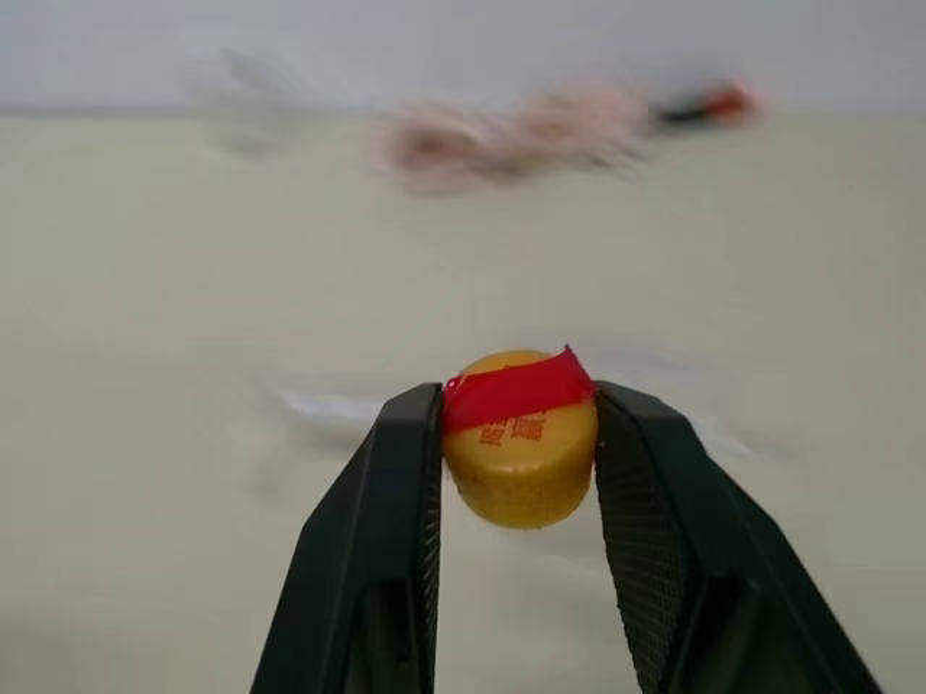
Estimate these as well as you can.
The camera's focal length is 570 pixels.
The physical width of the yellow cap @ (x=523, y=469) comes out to 2cm.
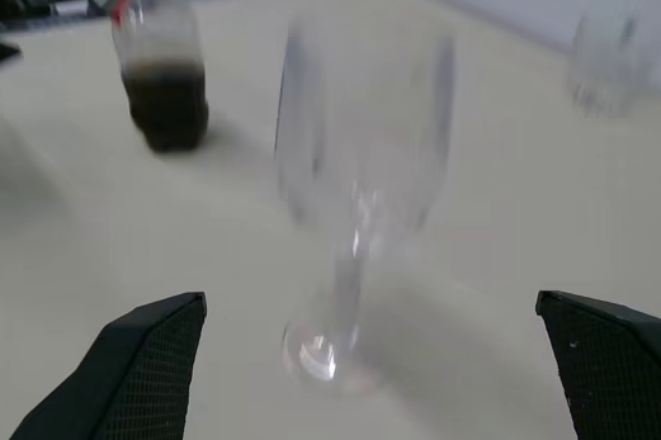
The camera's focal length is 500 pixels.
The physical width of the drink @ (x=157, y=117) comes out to 6cm.
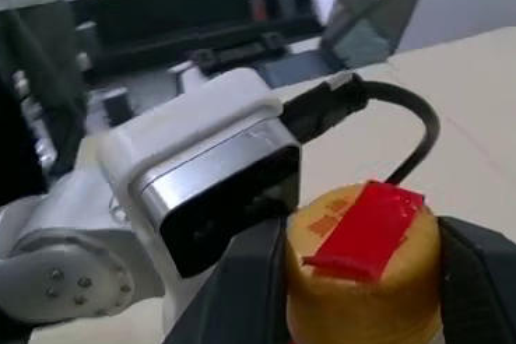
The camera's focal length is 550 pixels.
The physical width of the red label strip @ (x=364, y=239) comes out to 1cm.
